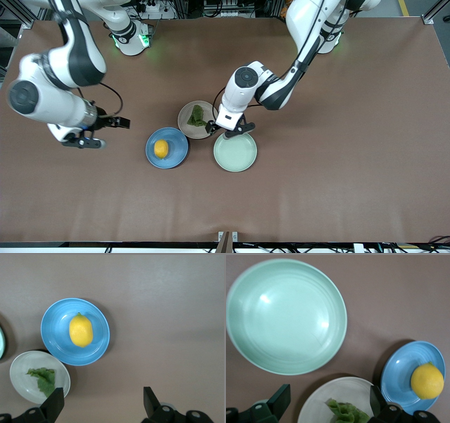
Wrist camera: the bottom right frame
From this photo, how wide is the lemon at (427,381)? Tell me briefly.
Maybe 7.5 centimetres.
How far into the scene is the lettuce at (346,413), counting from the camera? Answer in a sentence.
I'd estimate 29.0 centimetres.
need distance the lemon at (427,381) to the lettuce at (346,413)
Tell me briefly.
Close to 19.7 centimetres.
